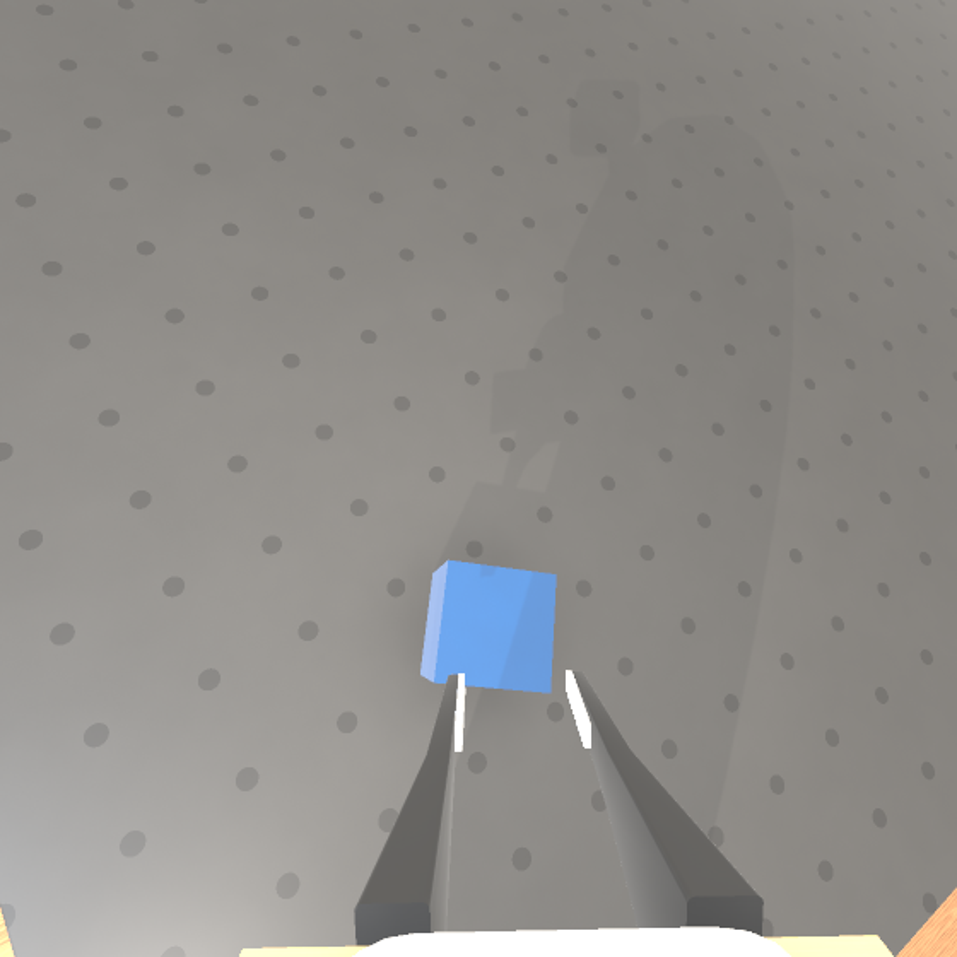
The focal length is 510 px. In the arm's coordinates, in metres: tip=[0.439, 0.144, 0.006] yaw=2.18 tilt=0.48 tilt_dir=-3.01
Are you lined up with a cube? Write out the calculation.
Cube: at (491, 628)
Going straight down, the gripper lands at: (483, 672)
Offset right in the image ≈ 0.004 m
Offset up in the image ≈ 0.018 m
Image right, in the arm's axes = (cos(yaw), sin(yaw)) = (cos(2.18), sin(2.18)) = (-0.572, 0.820)
Image up, in the arm's axes = (-sin(yaw), cos(yaw)) = (-0.820, -0.572)
Move = offset right × image right + offset up × image up = 0.004 × (-0.572, 0.820) + 0.018 × (-0.820, -0.572) = (-0.017, -0.007) m
Target = tip + move = (0.439, 0.144) + (-0.017, -0.007) = (0.422, 0.137) m
Length of the move = √((-0.017)² + (-0.007)²) = 0.018 m
Lined up (within 0.02 m)? 0.018 < 0.02, so yes
